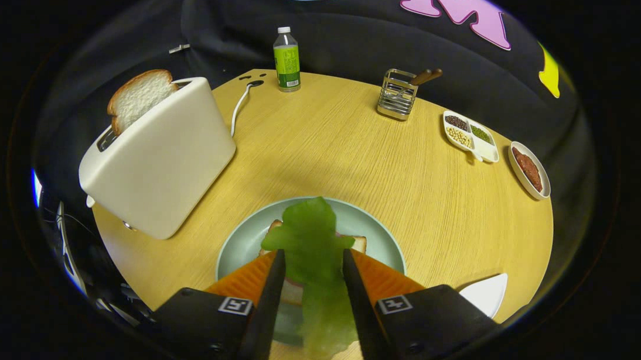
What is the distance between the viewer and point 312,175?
293mm

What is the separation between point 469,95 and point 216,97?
784 mm

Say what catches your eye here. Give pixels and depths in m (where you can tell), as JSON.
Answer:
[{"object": "light green plate", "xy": [237, 250], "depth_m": 0.187}, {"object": "white toaster", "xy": [165, 157], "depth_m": 0.164}, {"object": "leafy greens", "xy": [312, 233]}, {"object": "green-labelled bottle", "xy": [287, 61], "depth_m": 0.381}, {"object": "wire utensil holder", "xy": [398, 96]}]

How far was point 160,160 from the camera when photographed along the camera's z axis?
0.157 meters

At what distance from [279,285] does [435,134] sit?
0.419 meters

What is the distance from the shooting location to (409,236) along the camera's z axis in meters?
0.229

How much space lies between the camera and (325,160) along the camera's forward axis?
313 mm

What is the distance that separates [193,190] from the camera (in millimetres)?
226

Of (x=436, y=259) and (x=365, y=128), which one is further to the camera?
(x=365, y=128)

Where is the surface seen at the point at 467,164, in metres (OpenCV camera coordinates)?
(0.292, -0.033, 0.300)

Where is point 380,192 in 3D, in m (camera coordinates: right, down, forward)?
(0.089, 0.021, 0.274)

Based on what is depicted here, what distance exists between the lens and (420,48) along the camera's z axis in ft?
1.177

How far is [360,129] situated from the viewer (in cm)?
36.4

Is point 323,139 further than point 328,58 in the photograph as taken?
No

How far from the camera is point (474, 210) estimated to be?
24.1cm

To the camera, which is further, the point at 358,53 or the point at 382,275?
the point at 358,53

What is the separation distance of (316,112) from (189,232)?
0.364 metres

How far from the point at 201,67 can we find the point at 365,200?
96.4 cm
